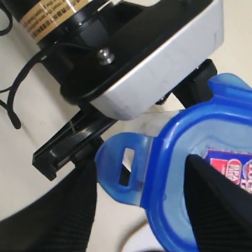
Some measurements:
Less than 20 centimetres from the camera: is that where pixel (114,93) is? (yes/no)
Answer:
yes
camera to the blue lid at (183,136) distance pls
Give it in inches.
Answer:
~4.9 inches
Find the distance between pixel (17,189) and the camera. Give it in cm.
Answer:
~27.4 centimetres
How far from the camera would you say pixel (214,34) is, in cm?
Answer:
~11.3 centimetres
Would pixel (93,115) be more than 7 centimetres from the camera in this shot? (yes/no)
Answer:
yes
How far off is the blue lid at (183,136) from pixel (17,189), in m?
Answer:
~0.213 metres
